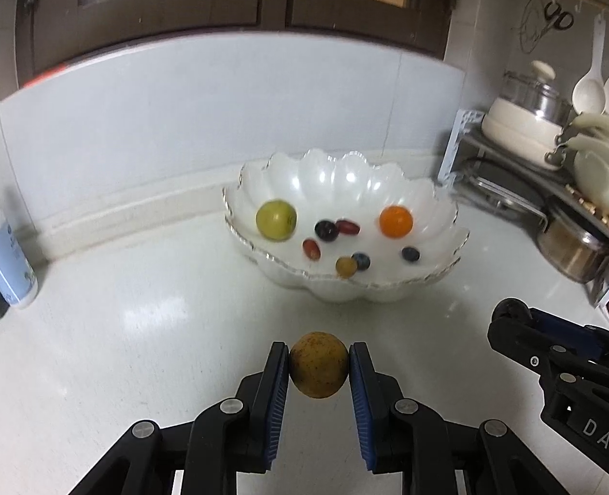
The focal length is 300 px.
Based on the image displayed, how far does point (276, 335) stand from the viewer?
0.266m

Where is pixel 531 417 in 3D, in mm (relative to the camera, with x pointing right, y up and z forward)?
(224, -162, 190)

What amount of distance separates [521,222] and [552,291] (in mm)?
205

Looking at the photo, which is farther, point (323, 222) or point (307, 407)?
point (323, 222)

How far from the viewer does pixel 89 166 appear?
0.303 meters

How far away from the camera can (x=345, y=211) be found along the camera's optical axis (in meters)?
0.425

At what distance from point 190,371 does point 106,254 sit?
0.224 m

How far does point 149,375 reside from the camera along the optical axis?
0.220 m

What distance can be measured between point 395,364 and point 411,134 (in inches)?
17.32

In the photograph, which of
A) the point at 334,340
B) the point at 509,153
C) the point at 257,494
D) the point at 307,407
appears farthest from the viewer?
the point at 509,153

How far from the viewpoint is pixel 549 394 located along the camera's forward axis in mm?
68

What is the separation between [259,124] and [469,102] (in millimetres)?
461

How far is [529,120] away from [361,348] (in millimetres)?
488

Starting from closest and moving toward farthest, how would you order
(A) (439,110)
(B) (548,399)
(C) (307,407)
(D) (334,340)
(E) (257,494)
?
1. (B) (548,399)
2. (D) (334,340)
3. (E) (257,494)
4. (C) (307,407)
5. (A) (439,110)

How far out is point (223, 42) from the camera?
293 mm

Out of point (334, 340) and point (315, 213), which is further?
point (315, 213)

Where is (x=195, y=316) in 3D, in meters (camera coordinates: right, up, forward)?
(-0.109, -0.067, 0.276)

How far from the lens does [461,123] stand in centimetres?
45.2

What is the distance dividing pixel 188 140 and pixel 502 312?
387 millimetres

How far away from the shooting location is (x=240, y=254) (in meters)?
0.352

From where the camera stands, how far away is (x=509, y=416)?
196mm

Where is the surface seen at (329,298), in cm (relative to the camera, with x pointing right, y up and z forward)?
(2.4, -4.8, 27.5)

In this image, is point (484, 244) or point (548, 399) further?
point (484, 244)
